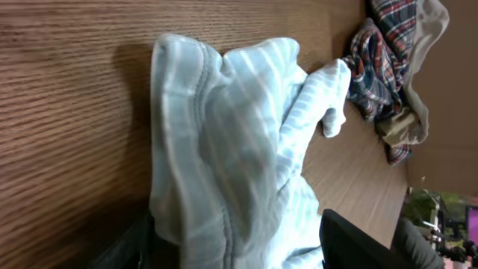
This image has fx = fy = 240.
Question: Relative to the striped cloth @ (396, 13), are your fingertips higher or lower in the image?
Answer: lower

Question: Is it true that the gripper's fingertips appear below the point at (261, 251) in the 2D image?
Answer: no

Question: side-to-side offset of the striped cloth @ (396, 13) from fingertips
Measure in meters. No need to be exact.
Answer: right by 0.23

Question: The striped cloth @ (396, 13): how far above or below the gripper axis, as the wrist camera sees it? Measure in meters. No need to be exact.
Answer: up by 0.08

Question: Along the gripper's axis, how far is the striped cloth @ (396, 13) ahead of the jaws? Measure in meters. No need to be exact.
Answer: 0.33

